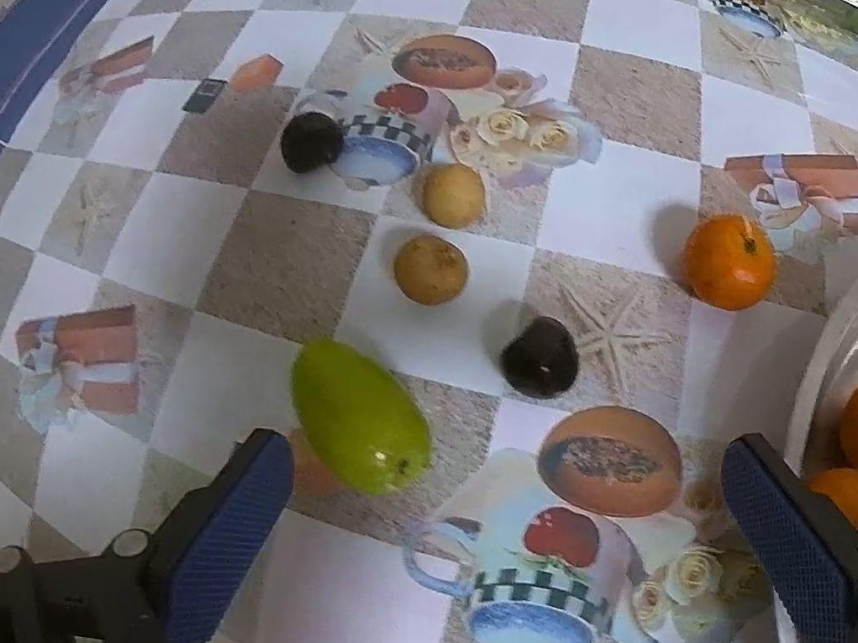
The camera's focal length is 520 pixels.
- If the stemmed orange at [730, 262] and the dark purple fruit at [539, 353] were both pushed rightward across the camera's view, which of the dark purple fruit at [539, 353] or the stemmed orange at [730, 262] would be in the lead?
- the stemmed orange
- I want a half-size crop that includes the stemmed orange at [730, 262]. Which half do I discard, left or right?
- left
